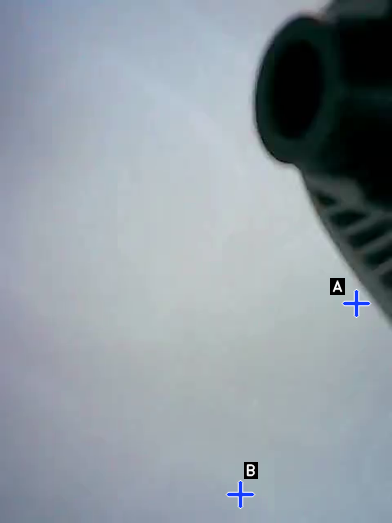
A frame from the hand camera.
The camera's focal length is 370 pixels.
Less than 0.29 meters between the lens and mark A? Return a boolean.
True
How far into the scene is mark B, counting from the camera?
Roughly 0.190 meters.
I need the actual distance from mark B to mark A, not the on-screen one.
Roughly 0.114 meters.
